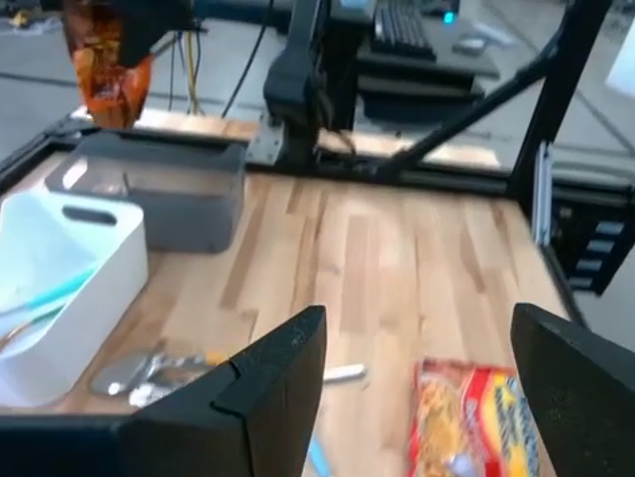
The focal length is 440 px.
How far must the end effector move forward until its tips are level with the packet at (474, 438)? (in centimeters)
17.6 cm
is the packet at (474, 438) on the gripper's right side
yep
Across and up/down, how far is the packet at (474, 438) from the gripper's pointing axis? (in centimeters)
6.4 cm to the right and 20.7 cm down
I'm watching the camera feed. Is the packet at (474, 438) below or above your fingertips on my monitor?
below
